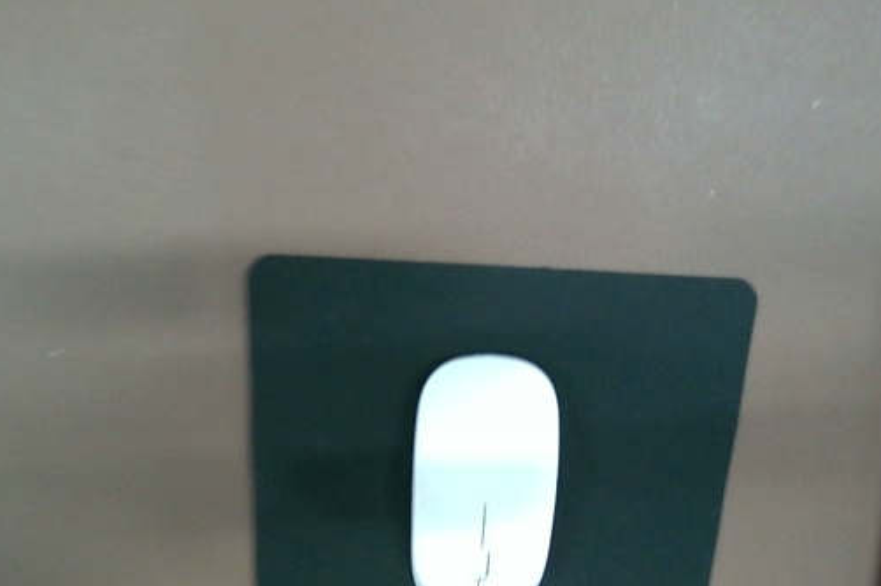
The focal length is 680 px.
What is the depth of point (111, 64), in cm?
24.8
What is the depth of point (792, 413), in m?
0.296
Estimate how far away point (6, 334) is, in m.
0.275
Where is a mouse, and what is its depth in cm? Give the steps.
Position in the image: (488, 416)
Edges: (414, 477), (557, 482)
Span in the image = √((557 − 414)² + (482 − 477)²) = 143 px
Actual span ≈ 6.2 cm
Depth = focal length × actual span ÷ span in the image = 680 × 6.2 ÷ 143 = 29.5 cm
